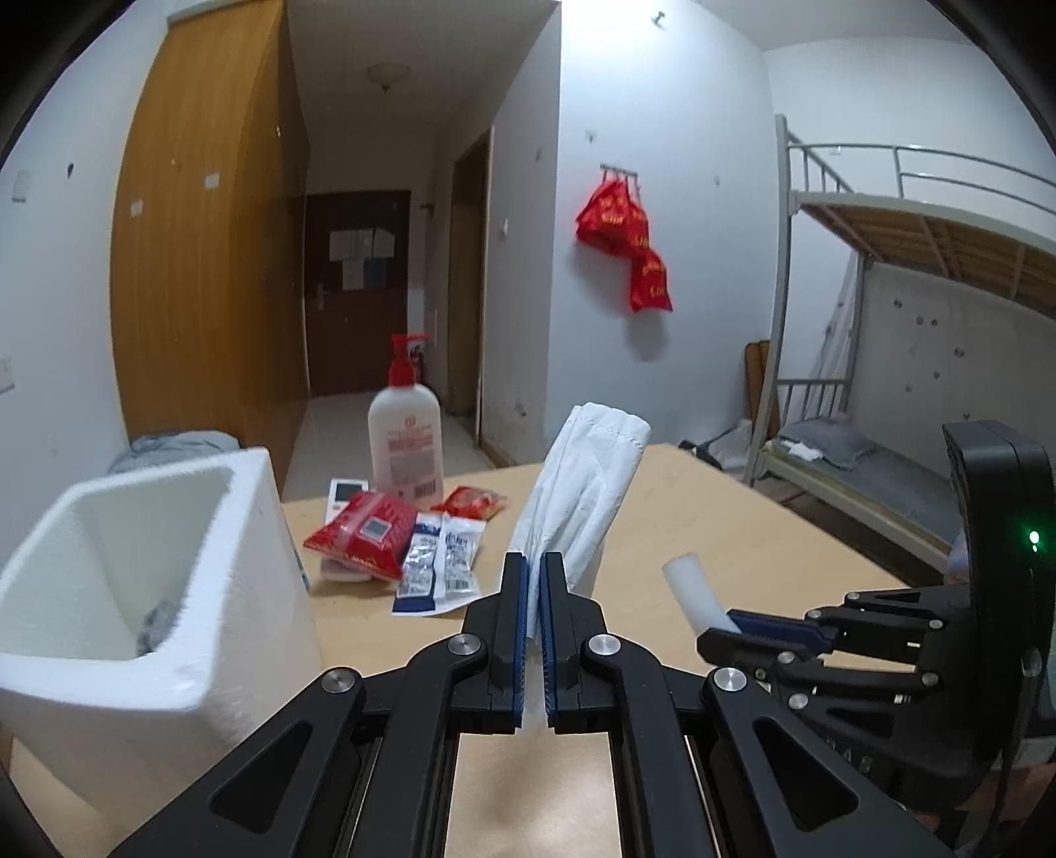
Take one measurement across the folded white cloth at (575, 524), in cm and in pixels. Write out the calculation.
Real span ≈ 3.3 cm
Opposite edges: (524, 505), (605, 535)
Apparent span = √((605 − 524)² + (535 − 505)²) = 86 px
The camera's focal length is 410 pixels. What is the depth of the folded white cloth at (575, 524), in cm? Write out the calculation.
Depth = focal length × real span ÷ apparent span = 410 × 3.3 ÷ 86 = 15.7 cm
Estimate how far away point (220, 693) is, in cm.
6.9
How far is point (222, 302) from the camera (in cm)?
109.3
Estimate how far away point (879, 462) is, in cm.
135.5
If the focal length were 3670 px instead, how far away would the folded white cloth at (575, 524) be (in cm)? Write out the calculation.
Depth = focal length × real span ÷ apparent span = 3670 × 3.3 ÷ 86 = 140.8 cm
